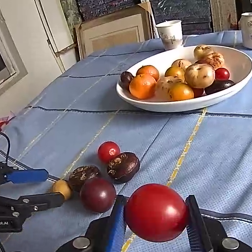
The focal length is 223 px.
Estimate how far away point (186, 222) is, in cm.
11.1
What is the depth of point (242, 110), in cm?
31.2
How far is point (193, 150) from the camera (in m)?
0.28
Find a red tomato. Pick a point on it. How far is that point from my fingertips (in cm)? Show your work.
Where the fingertips would meet: pixel (158, 207), depth: about 12.9 cm
Red tomato: pixel (156, 212), depth: about 10.5 cm
Ahead = object depth - fingertip depth = 10.5 - 12.9 = -2.4 cm
Right of the fingertips: about -0.1 cm
Down from the fingertips: about -0.4 cm
Straight-line distance = sqrt(ahead^2 + right^2 + down^2) = sqrt((-2.4)^2 + (-0.1)^2 + (-0.4)^2) = 2.4 cm
